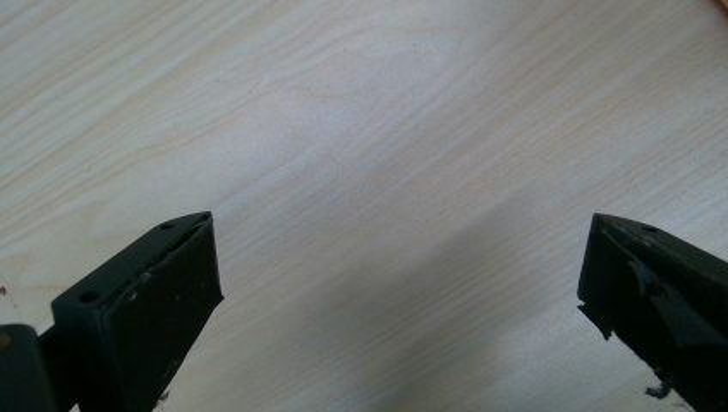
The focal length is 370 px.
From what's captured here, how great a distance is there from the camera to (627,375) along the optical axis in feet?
0.390

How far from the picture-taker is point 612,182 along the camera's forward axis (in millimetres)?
125

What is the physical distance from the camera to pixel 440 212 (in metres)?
0.132

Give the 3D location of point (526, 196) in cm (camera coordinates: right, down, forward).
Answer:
(5.6, -0.3, 12.8)

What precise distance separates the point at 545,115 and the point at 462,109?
28 millimetres

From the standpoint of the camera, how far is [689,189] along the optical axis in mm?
121

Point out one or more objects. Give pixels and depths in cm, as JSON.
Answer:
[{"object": "pale wood-grain worktop", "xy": [370, 129], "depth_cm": 13.8}]

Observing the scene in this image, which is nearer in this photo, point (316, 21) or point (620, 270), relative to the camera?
point (620, 270)

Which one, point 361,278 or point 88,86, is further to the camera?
point 88,86

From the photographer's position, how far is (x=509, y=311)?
126mm

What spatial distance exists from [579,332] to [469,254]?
4.3 cm

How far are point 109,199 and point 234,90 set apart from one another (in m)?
0.068

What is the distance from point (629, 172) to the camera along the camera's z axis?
12.4 cm

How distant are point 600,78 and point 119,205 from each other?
0.613ft

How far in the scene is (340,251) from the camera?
5.33 inches

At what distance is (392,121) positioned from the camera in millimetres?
137

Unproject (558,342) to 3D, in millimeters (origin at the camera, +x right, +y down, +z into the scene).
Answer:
(65, 45, 123)

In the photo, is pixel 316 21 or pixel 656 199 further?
pixel 316 21
